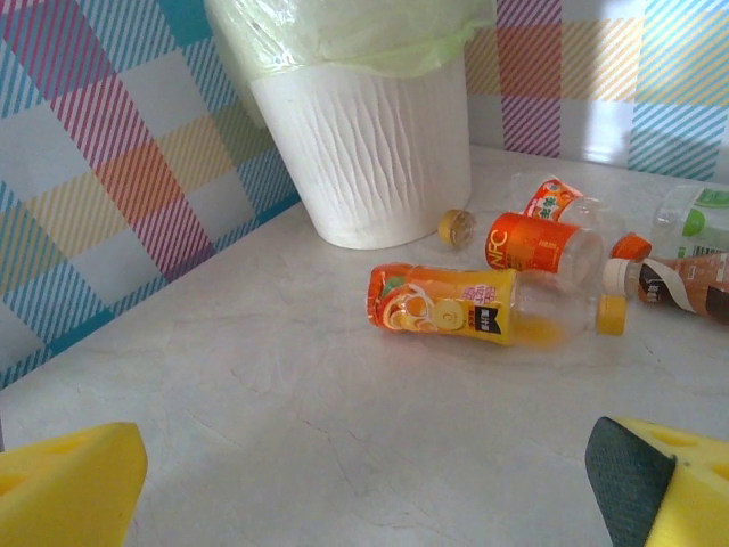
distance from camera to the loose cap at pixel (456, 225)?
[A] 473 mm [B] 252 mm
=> A
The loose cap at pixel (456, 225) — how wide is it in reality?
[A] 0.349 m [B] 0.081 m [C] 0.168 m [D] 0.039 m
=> D
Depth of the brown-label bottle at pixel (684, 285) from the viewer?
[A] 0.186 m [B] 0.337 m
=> B
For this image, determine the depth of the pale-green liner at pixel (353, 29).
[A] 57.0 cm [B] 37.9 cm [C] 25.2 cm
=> B
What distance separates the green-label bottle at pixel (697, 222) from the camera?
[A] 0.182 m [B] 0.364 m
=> B
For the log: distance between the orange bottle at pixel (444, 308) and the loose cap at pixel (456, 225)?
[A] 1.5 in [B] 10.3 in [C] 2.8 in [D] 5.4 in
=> D
